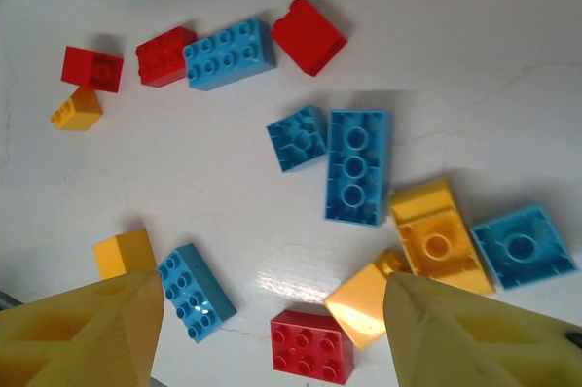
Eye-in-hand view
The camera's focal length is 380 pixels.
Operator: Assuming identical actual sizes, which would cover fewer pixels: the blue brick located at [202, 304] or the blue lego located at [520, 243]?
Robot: the blue brick
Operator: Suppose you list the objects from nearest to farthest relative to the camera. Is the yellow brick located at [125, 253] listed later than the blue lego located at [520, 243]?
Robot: yes
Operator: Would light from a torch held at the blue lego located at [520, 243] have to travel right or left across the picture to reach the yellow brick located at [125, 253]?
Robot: left
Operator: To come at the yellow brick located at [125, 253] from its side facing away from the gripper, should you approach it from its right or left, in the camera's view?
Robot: left
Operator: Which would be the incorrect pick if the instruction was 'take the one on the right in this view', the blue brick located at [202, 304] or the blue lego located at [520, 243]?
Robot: the blue brick
